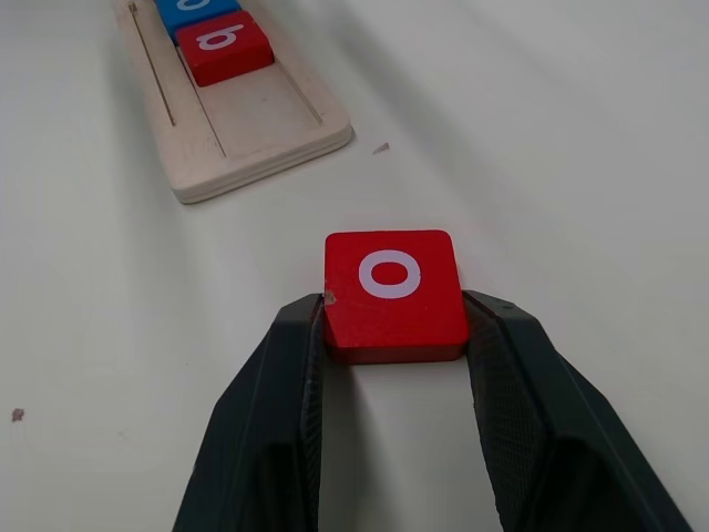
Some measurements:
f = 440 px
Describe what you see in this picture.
A black two-fingered gripper is around a red block marked with a white letter or number, and a wooden tray holding a red block and a blue block sits nearby.
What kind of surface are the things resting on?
They are on a plain white surface with a few small specks on it.
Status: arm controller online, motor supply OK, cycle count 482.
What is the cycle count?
482 cycles
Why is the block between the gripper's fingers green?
The block between the fingers is actually red.
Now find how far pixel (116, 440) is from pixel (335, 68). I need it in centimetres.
Around 15.3 centimetres, point to point.
